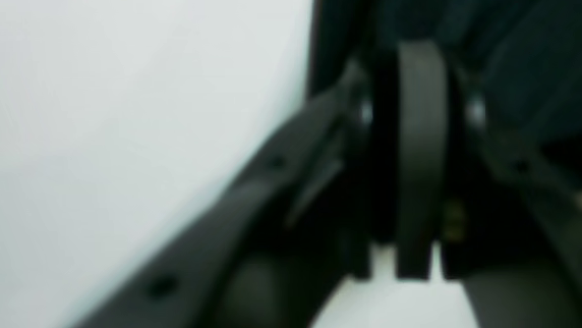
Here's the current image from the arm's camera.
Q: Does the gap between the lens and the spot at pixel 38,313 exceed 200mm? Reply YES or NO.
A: NO
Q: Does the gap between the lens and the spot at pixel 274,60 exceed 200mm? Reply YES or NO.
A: NO
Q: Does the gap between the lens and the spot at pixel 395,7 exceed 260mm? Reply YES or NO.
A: NO
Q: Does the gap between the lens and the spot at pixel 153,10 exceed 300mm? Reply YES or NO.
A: NO
